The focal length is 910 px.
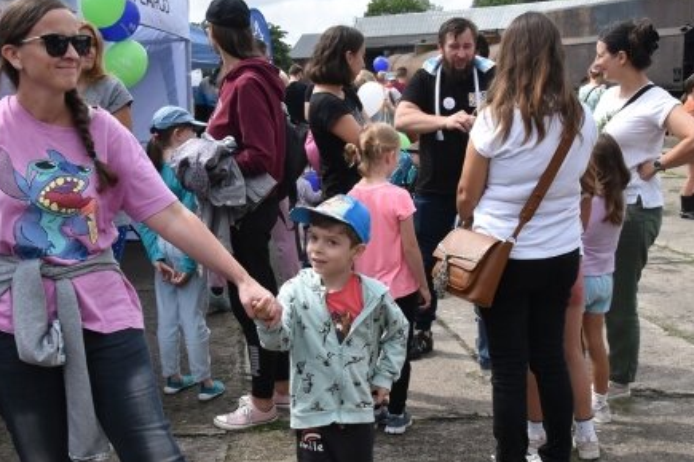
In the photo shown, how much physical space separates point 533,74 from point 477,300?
75 centimetres

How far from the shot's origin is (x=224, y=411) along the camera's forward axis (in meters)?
4.27

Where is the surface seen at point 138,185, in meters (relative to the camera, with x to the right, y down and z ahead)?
(-0.54, -0.12, 2.34)

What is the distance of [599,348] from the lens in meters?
3.94

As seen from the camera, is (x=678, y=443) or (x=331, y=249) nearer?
(x=331, y=249)

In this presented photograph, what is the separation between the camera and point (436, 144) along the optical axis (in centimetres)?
447

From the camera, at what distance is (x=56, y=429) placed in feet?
7.43

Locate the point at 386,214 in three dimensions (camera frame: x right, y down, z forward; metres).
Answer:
(0.16, -0.07, 3.70)

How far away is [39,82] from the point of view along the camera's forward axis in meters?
2.18

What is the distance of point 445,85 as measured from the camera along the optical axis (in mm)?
4519

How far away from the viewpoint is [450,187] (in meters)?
4.53

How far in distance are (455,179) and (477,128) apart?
1.41 meters

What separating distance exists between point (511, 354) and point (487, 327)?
0.41 feet

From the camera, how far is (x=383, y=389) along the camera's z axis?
259 centimetres

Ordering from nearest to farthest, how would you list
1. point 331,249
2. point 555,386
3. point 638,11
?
point 331,249 < point 555,386 < point 638,11

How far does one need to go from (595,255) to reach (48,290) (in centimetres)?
246

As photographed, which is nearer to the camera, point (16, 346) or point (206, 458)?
point (16, 346)

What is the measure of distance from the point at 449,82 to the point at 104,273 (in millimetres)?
2634

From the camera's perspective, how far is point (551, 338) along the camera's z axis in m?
3.15

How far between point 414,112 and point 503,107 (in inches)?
56.5

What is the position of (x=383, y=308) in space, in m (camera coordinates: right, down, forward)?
(0.10, 0.22, 2.62)

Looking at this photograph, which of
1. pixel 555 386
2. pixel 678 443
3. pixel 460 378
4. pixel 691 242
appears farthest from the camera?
pixel 691 242

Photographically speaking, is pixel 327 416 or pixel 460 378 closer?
pixel 327 416
